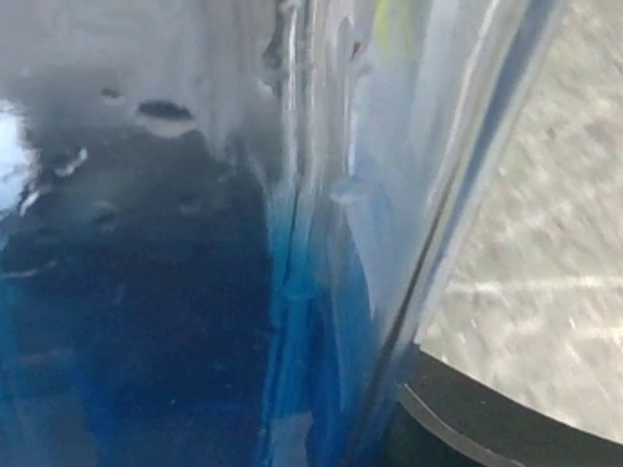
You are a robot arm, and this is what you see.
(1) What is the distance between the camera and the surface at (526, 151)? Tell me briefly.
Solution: Somewhere near 51.5 centimetres.
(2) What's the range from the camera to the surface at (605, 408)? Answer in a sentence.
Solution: It's 42.5 centimetres away.
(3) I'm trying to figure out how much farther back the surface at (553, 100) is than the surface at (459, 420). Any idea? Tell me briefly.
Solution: Approximately 44.0 centimetres.
